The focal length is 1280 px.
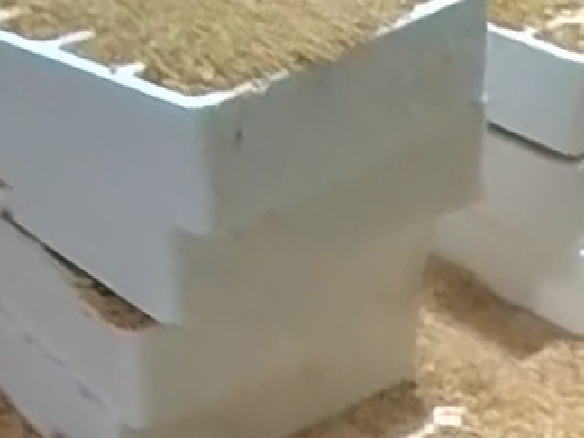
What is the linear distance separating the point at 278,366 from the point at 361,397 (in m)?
0.124

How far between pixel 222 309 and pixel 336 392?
0.562ft

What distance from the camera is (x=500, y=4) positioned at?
92.4 centimetres

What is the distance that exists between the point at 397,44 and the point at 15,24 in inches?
8.28

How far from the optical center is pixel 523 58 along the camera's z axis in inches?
33.47

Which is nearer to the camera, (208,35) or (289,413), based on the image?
(208,35)

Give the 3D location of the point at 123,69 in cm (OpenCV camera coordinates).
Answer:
(-8.4, -7.4, 63.5)

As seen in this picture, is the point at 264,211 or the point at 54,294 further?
the point at 54,294

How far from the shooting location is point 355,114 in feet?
2.180

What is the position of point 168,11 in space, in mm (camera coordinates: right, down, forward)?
(-67, -112, 691)

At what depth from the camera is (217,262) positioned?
0.657 meters

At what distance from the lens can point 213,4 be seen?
692mm

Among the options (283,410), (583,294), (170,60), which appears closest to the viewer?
(170,60)

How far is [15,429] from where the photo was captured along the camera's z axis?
85.1 cm

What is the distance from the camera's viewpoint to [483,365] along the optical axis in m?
0.905

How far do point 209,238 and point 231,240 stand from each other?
0.048 ft

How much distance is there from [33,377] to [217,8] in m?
0.305

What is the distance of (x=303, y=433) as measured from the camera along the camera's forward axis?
836 millimetres

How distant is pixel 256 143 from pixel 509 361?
365 mm

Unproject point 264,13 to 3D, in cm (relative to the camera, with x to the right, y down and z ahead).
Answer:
(-1.5, -10.9, 67.6)

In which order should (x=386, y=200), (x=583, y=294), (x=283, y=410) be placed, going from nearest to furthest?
(x=386, y=200)
(x=283, y=410)
(x=583, y=294)

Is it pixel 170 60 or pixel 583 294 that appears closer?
pixel 170 60

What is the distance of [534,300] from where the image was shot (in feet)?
3.098
